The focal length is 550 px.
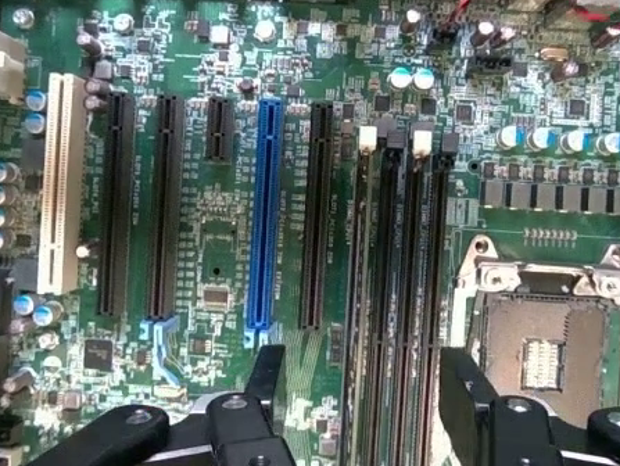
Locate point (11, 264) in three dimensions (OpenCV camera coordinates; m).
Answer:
(-0.123, 0.013, 0.227)

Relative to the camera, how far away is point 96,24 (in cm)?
22.2

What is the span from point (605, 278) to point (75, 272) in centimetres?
21.3

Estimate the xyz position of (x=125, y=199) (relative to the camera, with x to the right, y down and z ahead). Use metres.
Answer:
(-0.075, -0.014, 0.223)

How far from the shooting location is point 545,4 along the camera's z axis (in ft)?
0.684

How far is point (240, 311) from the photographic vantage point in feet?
0.747

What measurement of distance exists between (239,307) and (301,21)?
120 mm

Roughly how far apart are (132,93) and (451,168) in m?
0.133

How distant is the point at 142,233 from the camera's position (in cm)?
22.6

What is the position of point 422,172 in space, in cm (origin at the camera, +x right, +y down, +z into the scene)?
(4.5, -2.4, 21.6)

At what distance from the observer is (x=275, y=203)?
0.219m

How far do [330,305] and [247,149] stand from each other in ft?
0.239

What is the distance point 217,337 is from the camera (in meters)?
0.229

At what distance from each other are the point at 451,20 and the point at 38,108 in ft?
0.540

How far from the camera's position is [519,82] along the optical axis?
0.716ft

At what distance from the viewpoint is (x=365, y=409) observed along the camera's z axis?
0.739ft

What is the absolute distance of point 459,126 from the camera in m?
0.220

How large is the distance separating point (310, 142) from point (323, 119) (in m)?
0.010
